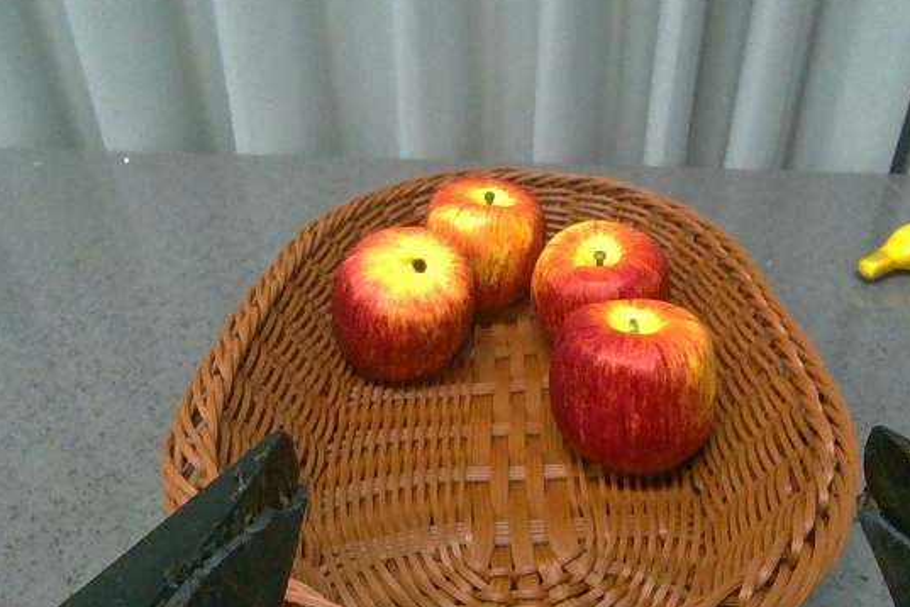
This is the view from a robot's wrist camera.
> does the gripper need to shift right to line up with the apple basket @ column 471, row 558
no
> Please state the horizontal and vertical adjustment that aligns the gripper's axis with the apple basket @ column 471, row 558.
left: 2.2 centimeters, then down: 13.7 centimeters
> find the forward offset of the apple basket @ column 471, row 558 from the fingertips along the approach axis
about 8.8 centimeters
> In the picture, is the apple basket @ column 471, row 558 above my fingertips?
no
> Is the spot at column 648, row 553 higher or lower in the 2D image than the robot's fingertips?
lower
